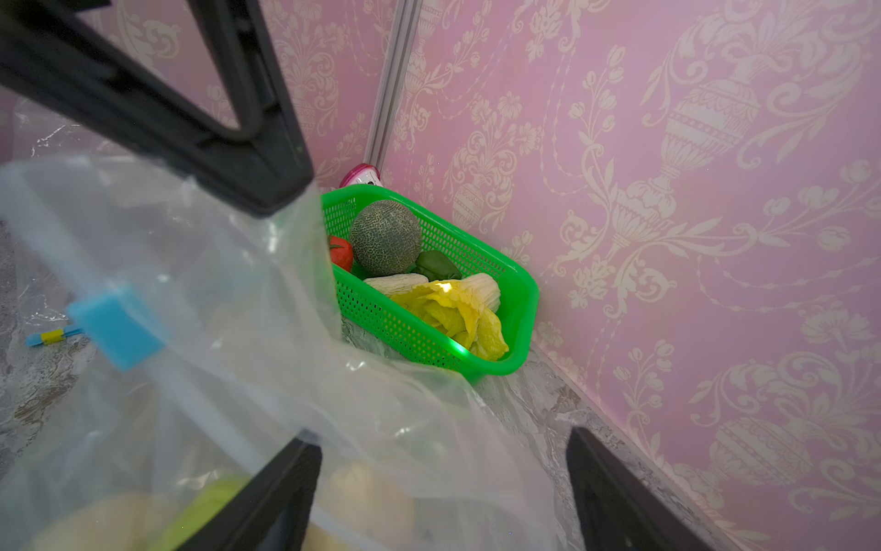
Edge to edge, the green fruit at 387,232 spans 4.4 inches.
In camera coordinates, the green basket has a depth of 15.4 inches.
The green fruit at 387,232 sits 18.4 inches from the camera.
